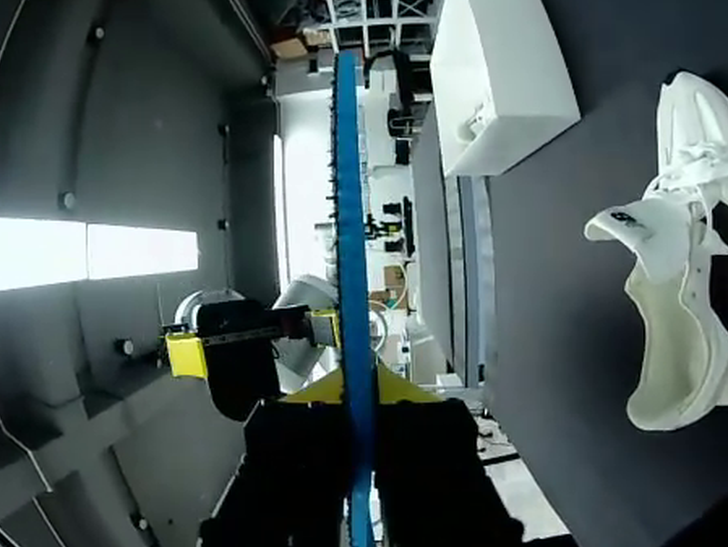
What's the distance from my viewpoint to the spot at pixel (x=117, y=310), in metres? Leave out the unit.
2.52
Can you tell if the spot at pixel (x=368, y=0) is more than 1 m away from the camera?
Yes
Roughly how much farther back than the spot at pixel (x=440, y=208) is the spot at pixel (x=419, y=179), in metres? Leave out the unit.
0.61
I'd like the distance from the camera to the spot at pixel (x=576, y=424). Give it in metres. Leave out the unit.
0.45
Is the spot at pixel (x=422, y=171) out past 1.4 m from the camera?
Yes
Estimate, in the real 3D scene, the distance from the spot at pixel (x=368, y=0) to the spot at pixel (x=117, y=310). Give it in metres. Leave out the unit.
4.45
